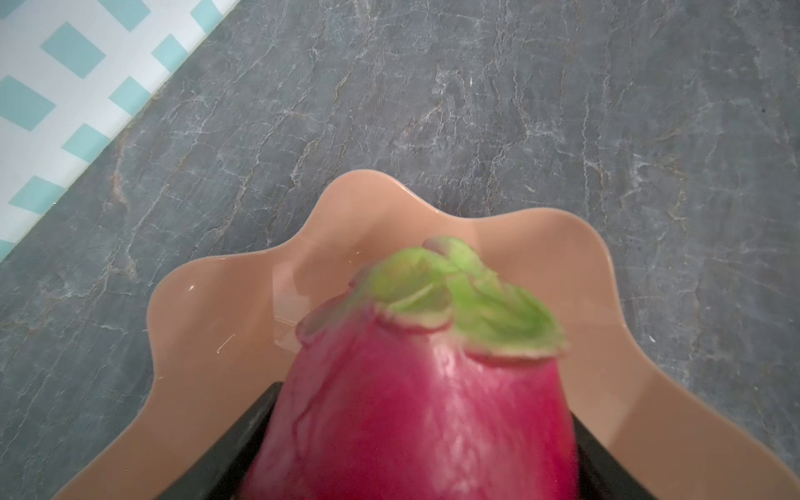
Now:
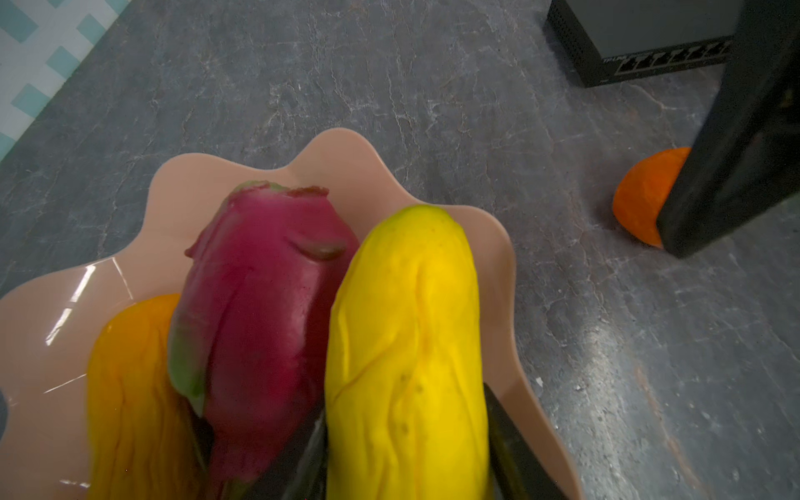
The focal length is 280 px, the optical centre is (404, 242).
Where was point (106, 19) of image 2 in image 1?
out of view
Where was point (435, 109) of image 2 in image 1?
[642, 170]
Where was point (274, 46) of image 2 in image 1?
[453, 17]
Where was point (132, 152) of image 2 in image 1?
[283, 104]
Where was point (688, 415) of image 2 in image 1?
out of view
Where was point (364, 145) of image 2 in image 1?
[590, 246]
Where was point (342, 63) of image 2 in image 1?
[530, 64]
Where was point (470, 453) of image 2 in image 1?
moved
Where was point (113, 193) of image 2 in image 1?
[258, 145]
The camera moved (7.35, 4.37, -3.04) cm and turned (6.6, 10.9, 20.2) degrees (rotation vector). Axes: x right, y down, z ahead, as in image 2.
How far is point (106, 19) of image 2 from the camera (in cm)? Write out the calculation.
Same point in image 1: out of view, so can't triangulate
Estimated depth ≈ 38.1 cm
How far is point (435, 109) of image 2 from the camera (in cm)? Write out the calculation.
Same point in image 1: (642, 170)
Lens distortion: small, but non-square pixels can throw off triangulation
Estimated depth ≈ 25.3 cm
